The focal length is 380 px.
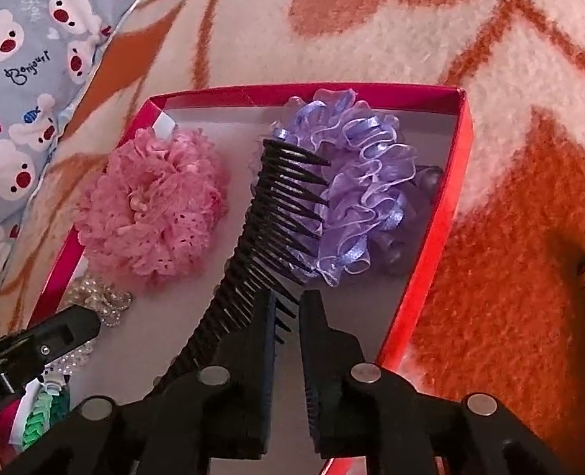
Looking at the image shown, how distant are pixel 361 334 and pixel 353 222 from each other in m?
0.04

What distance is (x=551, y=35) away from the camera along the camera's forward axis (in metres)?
0.13

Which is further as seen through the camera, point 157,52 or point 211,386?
point 157,52

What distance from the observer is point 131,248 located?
0.17 meters

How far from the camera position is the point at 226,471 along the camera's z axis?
0.437 feet

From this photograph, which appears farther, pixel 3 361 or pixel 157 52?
pixel 157 52

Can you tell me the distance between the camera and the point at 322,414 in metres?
0.07

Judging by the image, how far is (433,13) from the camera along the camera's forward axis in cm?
16.9

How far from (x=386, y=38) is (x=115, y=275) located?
0.19m

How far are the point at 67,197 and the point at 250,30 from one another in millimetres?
220

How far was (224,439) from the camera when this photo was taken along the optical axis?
69mm

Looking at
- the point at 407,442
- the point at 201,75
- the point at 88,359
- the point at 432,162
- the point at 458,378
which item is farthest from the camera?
the point at 201,75

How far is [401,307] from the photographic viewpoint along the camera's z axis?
0.10m

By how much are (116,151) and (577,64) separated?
9.64 inches

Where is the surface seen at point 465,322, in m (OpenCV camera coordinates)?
(0.059, 0.030, 0.119)

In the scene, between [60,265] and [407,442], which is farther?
[60,265]

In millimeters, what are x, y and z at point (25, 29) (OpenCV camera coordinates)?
(-301, -227, 304)

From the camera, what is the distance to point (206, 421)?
0.07m

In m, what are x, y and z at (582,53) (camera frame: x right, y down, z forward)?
(0.137, -0.081, 0.125)

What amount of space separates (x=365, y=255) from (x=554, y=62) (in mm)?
127

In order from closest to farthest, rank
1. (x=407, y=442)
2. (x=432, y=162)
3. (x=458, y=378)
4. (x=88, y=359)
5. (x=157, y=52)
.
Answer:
(x=407, y=442)
(x=458, y=378)
(x=432, y=162)
(x=88, y=359)
(x=157, y=52)

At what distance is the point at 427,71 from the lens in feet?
0.53

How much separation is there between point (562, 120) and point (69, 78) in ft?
1.54
